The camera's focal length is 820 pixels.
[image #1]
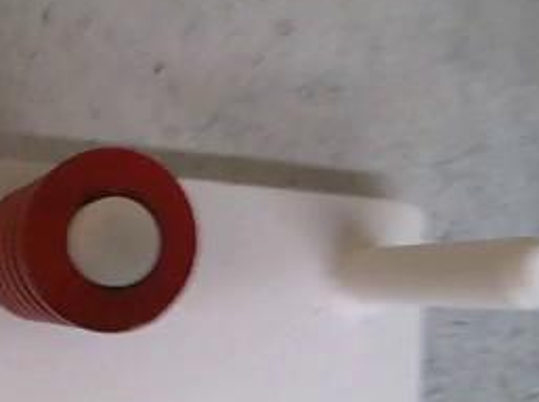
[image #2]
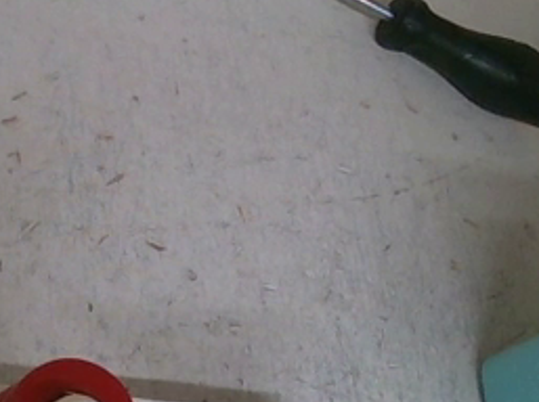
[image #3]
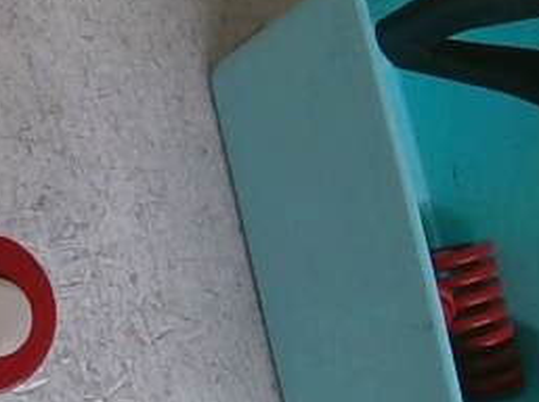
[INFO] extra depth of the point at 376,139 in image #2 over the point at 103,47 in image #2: 59 millimeters
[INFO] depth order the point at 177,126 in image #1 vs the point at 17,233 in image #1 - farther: the point at 177,126 in image #1
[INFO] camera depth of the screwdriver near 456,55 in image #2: 363 millimeters
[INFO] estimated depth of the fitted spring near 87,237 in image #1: 122 millimeters
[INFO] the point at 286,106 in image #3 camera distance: 241 millimeters
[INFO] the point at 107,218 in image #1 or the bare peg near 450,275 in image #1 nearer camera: the point at 107,218 in image #1
